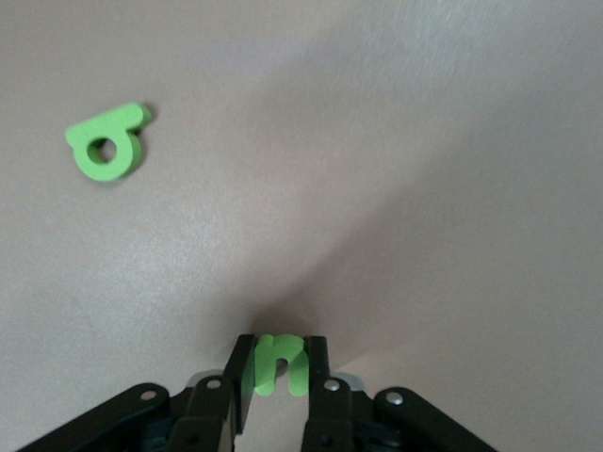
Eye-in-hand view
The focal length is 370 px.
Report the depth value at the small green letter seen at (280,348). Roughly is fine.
Roughly 15 cm.
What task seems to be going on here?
Picking up or placing toy letters
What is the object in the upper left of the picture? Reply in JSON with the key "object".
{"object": "green toy letter"}
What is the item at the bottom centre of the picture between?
The two black gripper fingers
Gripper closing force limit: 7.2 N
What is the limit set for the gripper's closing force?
The gripper's closing force limit is 7.2 N.
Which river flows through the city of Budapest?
The Danube
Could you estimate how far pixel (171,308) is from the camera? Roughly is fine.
Depth: 16 cm.
